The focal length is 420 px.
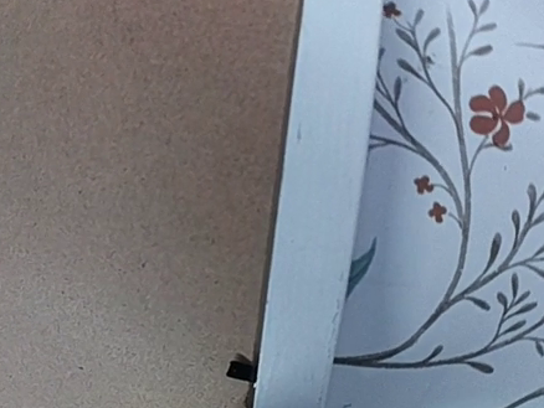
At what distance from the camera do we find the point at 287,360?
0.258 ft

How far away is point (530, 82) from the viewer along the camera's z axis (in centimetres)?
8.0

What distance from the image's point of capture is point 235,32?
89 millimetres

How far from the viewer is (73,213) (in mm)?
99

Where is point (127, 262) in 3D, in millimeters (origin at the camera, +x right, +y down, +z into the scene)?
(-35, 14, 97)

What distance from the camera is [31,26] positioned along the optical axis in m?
0.099

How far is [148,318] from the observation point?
0.097m

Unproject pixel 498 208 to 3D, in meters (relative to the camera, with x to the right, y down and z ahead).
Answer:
(0.050, 0.001, 0.084)

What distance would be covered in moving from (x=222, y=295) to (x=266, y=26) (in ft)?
0.198

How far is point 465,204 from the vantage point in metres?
0.086

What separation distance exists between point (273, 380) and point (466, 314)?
0.046 metres

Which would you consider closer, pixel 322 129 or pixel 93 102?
pixel 322 129

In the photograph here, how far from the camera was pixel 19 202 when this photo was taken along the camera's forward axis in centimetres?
10.2

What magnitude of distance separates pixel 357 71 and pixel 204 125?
35 mm

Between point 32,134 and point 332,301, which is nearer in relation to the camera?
point 332,301

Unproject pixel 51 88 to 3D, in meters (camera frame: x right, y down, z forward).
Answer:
(-0.057, -0.031, 0.098)

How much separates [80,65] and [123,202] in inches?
1.48

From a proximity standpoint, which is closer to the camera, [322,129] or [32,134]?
[322,129]

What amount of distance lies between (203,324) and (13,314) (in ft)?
0.203

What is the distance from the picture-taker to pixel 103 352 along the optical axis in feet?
0.328

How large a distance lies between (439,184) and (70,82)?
9.2 centimetres
